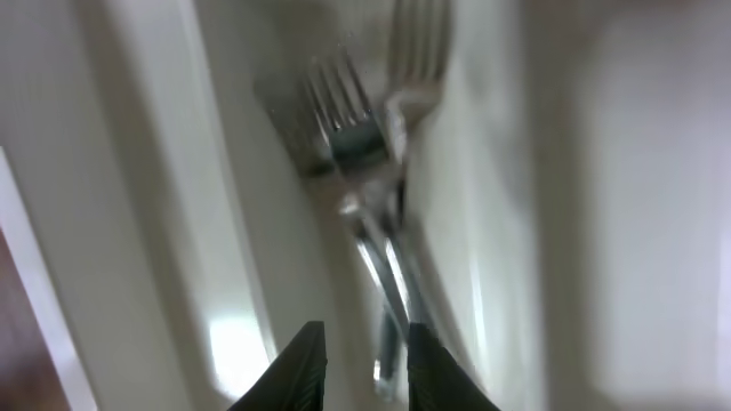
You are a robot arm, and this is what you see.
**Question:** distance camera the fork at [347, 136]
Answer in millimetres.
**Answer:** 174mm

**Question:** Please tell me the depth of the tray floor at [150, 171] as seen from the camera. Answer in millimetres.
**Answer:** 200mm

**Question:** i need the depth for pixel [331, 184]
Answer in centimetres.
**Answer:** 18.2cm

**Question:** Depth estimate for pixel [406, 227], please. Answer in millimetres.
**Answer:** 181mm

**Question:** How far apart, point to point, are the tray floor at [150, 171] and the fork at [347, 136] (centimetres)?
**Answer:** 11.2cm

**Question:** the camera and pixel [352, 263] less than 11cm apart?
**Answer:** no

